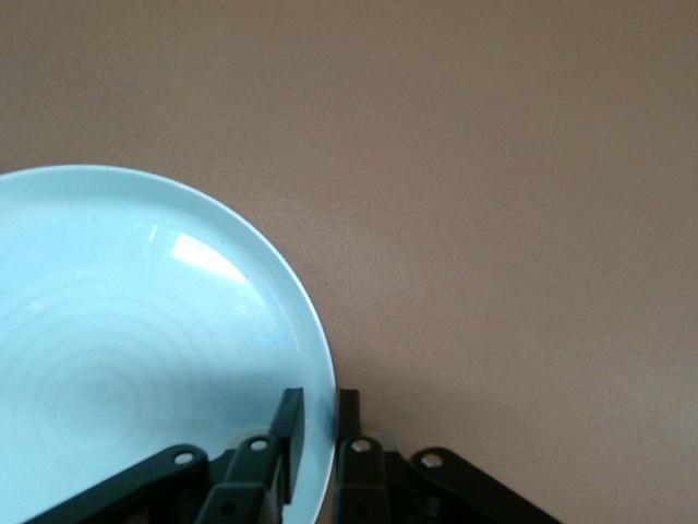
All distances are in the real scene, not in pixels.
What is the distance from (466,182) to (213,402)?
14.5 centimetres

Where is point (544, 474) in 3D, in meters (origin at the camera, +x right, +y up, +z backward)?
(0.084, -0.091, -0.182)

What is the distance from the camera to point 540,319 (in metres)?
0.190

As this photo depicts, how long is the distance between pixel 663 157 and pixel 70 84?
0.280 meters

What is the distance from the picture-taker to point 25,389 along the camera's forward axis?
0.161m

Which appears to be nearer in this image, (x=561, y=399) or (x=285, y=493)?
(x=285, y=493)

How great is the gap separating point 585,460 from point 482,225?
11.3 centimetres

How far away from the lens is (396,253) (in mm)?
187

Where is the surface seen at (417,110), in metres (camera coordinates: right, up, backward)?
(0.031, 0.072, -0.197)

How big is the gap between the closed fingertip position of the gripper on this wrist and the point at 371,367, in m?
0.029

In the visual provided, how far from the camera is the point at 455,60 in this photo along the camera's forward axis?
0.666 feet

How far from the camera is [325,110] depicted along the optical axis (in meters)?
0.192

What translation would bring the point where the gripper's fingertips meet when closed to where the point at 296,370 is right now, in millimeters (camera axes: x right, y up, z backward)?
(-11, 17, -5)

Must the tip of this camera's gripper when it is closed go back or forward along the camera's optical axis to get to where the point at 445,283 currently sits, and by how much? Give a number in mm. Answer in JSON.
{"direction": "forward", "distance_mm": 24}

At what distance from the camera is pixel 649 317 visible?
0.197 m

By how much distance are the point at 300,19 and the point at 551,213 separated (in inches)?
5.88

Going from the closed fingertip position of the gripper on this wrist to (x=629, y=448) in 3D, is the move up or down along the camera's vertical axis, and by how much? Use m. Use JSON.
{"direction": "down", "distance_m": 0.023}

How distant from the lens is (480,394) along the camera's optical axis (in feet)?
0.600

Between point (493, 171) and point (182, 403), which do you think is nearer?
point (182, 403)

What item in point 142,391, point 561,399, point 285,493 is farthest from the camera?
point 561,399

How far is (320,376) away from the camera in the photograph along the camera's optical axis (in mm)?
166

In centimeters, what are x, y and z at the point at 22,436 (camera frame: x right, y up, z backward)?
(-12.5, -6.6, -15.9)

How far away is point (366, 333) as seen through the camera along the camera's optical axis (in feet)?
0.594

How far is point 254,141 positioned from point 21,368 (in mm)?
129

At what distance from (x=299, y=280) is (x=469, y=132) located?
0.106m

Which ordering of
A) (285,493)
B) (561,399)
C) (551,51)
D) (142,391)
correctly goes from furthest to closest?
(551,51) → (561,399) → (142,391) → (285,493)
